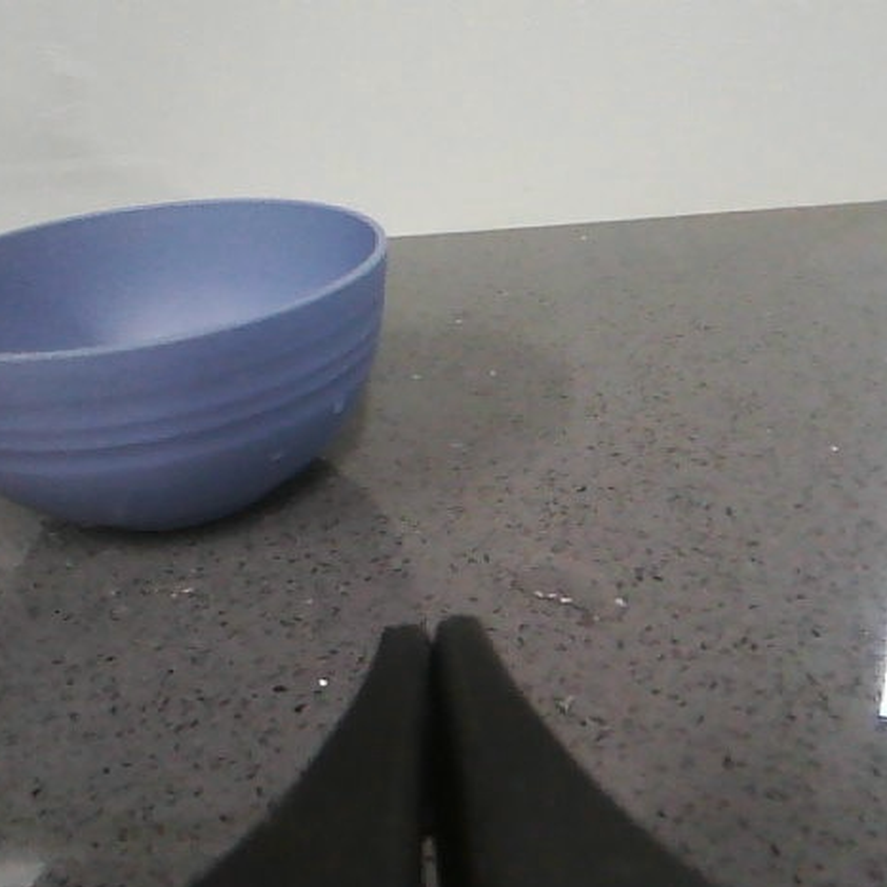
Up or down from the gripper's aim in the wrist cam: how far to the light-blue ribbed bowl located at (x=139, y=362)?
1.1 centimetres up
